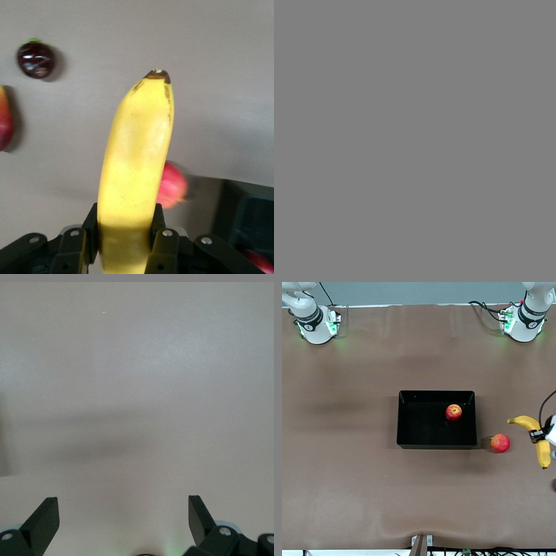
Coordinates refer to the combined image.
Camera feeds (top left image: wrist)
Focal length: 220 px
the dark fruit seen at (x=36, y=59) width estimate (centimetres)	5.9
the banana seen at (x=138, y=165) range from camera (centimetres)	11.5
